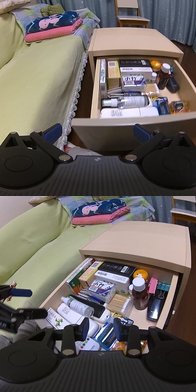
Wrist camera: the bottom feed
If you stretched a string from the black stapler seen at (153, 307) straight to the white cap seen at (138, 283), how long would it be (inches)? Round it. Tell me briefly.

My estimate is 3 in.

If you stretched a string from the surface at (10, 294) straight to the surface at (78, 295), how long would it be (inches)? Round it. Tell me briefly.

My estimate is 10 in.

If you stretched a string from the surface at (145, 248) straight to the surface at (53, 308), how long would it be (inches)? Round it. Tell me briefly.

My estimate is 14 in.

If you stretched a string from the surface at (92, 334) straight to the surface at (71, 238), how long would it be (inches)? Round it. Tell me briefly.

My estimate is 30 in.

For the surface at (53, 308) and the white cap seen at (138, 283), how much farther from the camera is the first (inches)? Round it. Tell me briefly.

Just about 5 in.

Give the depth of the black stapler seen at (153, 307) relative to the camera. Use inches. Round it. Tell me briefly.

That's 11 in.

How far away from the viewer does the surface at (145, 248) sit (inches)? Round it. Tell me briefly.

About 11 in.

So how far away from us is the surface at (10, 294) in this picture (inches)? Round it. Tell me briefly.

That's 7 in.

